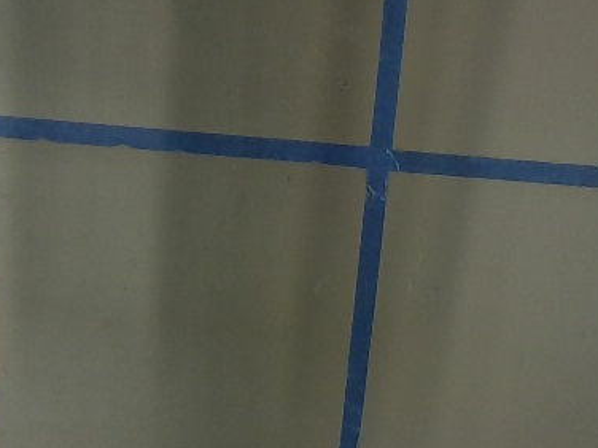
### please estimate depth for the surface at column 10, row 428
about 387 mm

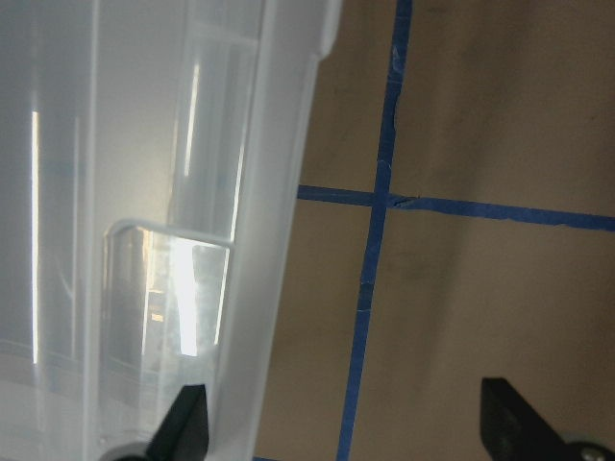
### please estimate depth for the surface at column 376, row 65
about 278 mm

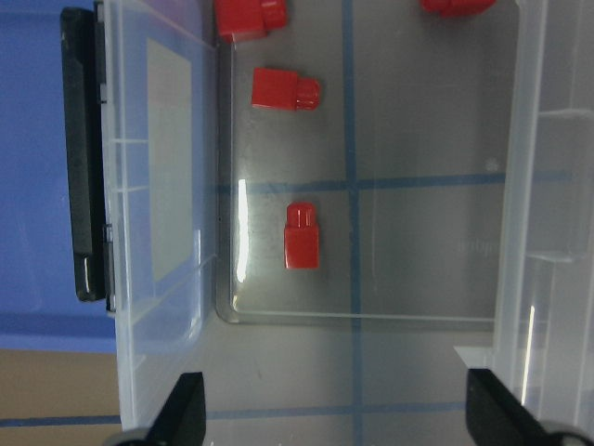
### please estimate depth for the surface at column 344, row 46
about 354 mm

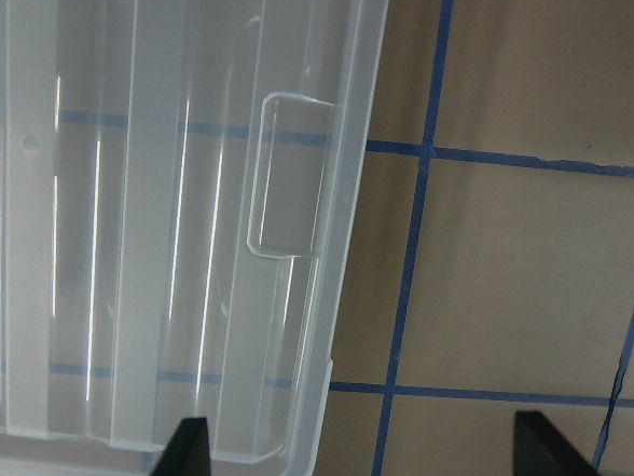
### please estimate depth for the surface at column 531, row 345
about 499 mm

